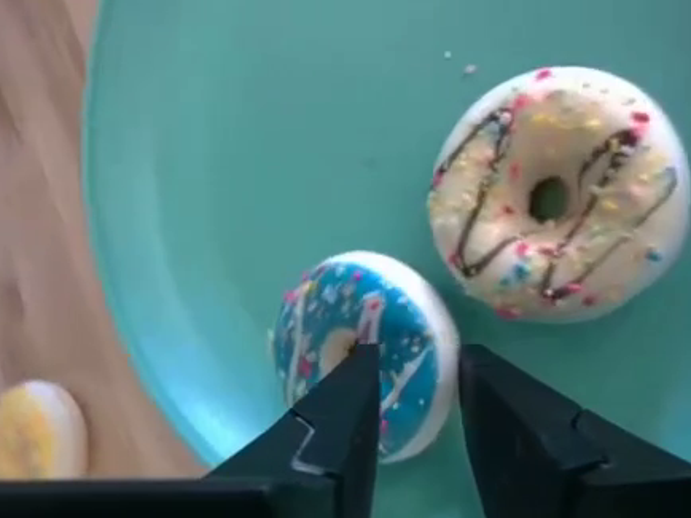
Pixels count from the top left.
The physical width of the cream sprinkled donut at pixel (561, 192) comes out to 4.6 centimeters.
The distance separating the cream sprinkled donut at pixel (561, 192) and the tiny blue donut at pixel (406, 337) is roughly 4.2 centimeters.
